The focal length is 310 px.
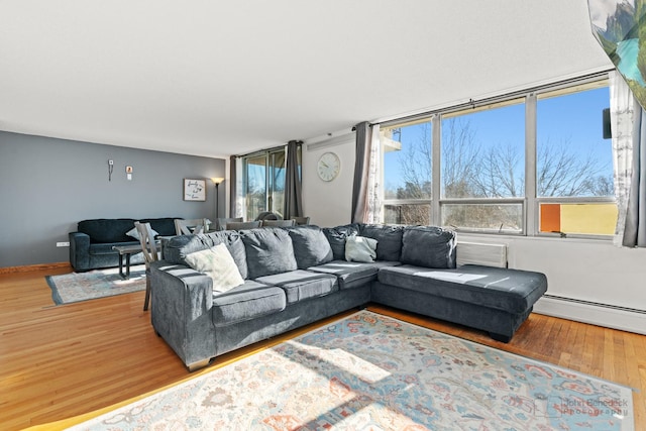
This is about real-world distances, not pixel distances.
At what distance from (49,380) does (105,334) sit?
0.73m

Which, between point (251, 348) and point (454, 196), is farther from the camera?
point (454, 196)

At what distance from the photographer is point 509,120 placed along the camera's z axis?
367 cm

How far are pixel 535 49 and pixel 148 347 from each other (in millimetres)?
4068

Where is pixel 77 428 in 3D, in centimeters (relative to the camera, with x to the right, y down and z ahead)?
(-126, 110, 158)

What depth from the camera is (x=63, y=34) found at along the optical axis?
236 centimetres

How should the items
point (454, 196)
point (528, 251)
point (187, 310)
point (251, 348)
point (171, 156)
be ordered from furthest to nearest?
point (171, 156) → point (454, 196) → point (528, 251) → point (251, 348) → point (187, 310)

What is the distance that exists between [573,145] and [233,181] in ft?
22.1

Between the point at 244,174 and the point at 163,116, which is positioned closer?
the point at 163,116

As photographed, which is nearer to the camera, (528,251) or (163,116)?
(528,251)

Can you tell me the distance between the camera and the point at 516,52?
8.73 feet

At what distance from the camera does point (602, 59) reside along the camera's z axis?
276 centimetres

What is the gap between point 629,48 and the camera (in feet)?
2.17

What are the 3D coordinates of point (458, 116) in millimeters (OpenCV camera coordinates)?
(1801, -1312, 4066)

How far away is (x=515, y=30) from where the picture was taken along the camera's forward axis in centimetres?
232

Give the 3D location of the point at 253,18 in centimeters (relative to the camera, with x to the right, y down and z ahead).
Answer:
(-50, -141, 220)

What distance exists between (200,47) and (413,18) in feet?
5.68

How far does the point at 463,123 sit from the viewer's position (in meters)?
4.02

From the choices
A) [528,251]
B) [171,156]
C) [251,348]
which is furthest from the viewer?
[171,156]

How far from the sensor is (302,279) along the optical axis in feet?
9.38

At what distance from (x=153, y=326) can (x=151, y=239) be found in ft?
3.10

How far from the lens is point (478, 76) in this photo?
3146 mm

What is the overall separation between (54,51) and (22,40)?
0.20m
